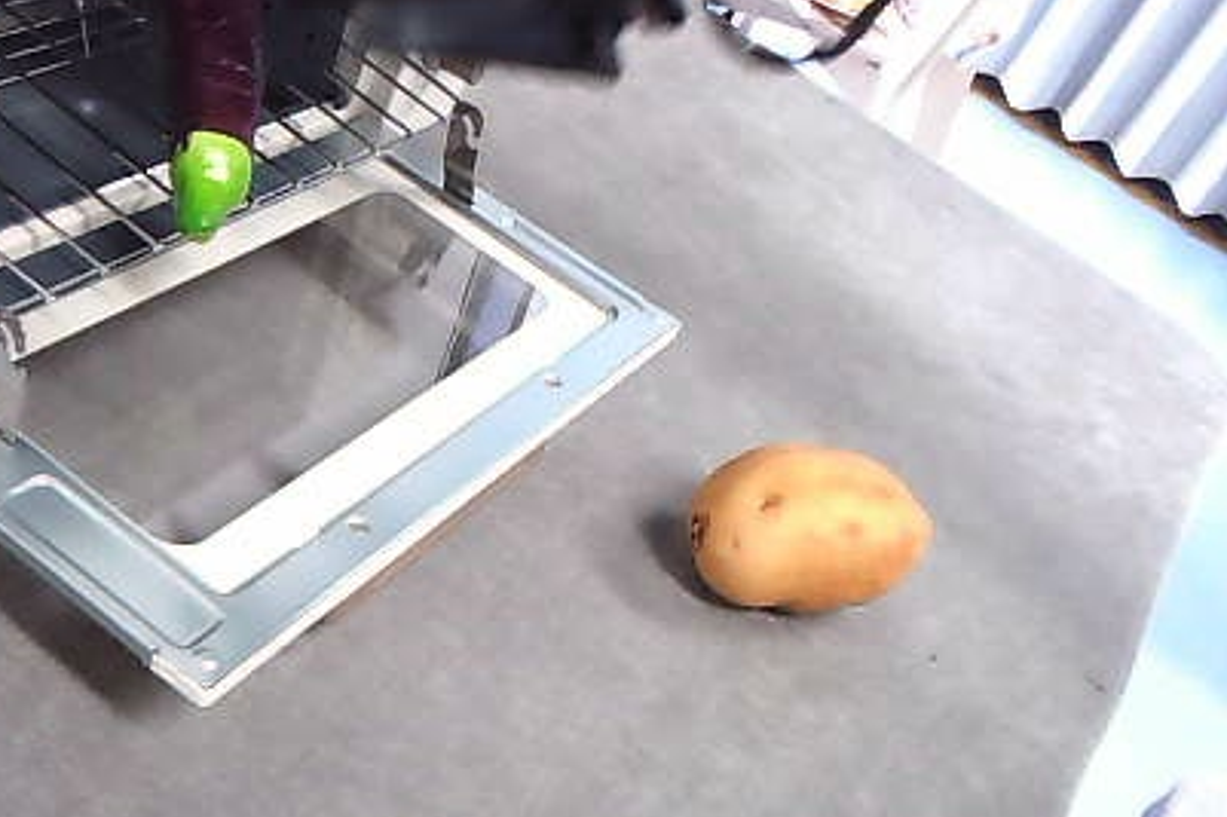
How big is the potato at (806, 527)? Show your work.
Actual size ≈ 9.1 cm
Endpoints: (689, 527), (931, 527)
Size in pixels = 931 - 689 = 242 px
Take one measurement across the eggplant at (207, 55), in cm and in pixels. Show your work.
Actual size ≈ 3.3 cm
Endpoints: (170, 61), (261, 47)
Size in pixels = √((261 - 170)² + (61 - 47)²) = 92 px
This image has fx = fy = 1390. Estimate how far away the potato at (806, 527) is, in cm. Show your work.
Depth = focal length · actual size / size in pixels = 1390 · 9.1 / 242 = 52.3 cm
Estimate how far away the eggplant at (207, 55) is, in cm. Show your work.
Depth = focal length · actual size / size in pixels = 1390 · 3.3 / 92 = 49.9 cm
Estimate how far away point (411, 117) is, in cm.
61.5
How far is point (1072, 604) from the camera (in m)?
0.608
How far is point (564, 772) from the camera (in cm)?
44.9
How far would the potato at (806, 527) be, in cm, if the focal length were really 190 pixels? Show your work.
Depth = focal length · actual size / size in pixels = 190 · 9.1 / 242 = 7.1 cm
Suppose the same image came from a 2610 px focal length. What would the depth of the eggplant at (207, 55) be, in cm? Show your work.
Depth = focal length · actual size / size in pixels = 2610 · 3.3 / 92 = 93.6 cm
